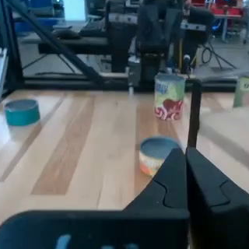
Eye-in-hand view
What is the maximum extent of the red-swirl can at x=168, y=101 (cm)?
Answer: 9.4 cm
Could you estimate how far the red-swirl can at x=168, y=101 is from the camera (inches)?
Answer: 20.5 in
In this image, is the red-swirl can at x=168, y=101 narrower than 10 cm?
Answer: Yes
